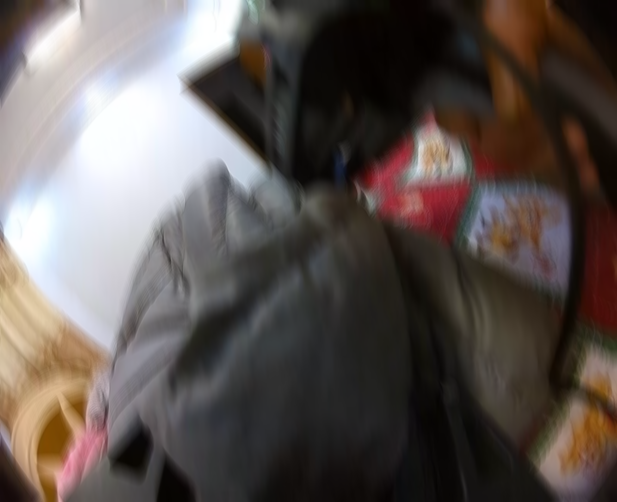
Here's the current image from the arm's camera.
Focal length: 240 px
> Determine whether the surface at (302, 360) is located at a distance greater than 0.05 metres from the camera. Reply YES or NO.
YES
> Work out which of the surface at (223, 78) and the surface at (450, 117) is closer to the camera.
the surface at (450, 117)
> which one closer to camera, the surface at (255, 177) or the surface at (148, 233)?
the surface at (148, 233)
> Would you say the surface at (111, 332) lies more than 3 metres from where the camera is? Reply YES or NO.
NO
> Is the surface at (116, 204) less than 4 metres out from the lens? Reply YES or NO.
YES
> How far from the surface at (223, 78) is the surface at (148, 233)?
2.0 metres
